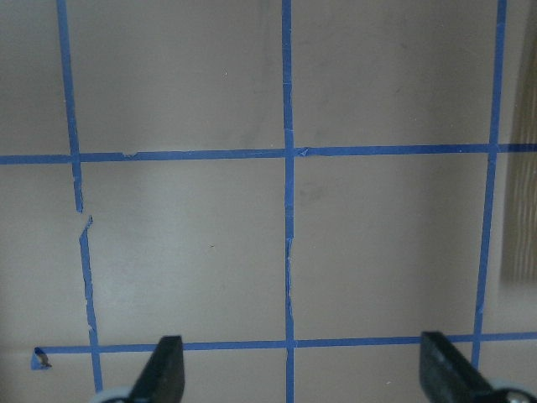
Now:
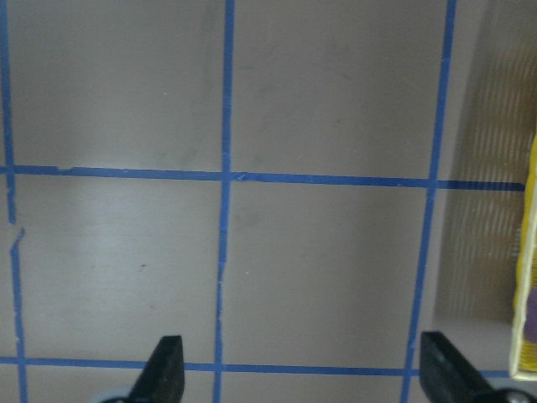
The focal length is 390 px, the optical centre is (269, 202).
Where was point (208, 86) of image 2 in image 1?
[269, 64]
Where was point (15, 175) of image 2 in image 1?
[81, 164]
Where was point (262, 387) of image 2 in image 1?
[331, 361]
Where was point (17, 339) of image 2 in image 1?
[90, 327]
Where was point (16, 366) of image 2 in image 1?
[90, 355]
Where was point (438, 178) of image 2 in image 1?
[498, 142]
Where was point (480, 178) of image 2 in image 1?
out of view
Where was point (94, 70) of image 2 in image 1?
[157, 55]
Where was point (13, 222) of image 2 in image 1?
[81, 210]
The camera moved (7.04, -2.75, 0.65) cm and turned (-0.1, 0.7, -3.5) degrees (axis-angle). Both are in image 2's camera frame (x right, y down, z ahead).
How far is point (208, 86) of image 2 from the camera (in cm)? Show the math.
In image 1: (269, 64)
Lens distortion: small
Without the rotation = (269, 64) rotated by (0.1, -0.7, 3.5) degrees = (273, 63)
Parallax in x = 273 − 208 = 65 px
Pixels from centre = 273 − 269 = 4 px
Depth = (focal length × move right − pixels from centre × move ahead) / parallax = (390 × 7.04 − 4 × 0.65) / 65 = (2745.6 − 2.6) / 65 = 2743 / 65 = 42.2 cm
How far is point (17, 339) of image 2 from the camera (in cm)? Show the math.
In image 1: (90, 327)
Lens distortion: small
Without the rotation = (90, 327) rotated by (0.1, -0.7, 3.5) degrees = (77, 316)
Parallax in x = 77 − 17 = 60 px
Pixels from centre = 77 − 269 = -192 px
Depth = (focal length × move right − pixels from centre × move ahead) / parallax = (390 × 7.04 − (-192) × 0.65) / 60 = (2745.6 − (-124.8)) / 60 = 2870.4 / 60 = 47.8 cm
